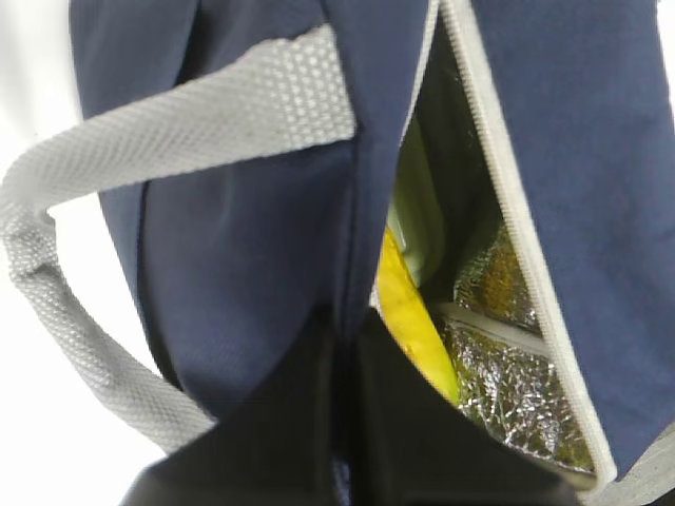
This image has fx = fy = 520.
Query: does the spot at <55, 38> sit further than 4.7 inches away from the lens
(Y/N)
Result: Y
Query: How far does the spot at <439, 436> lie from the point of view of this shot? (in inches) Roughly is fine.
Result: Roughly 3 inches.
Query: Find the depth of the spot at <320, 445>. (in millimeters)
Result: I'd say 65 millimeters.
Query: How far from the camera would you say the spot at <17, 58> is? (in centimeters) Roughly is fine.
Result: It's about 26 centimeters away.
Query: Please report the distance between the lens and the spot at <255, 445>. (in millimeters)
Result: Around 64 millimeters.
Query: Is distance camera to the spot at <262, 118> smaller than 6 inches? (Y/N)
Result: Y
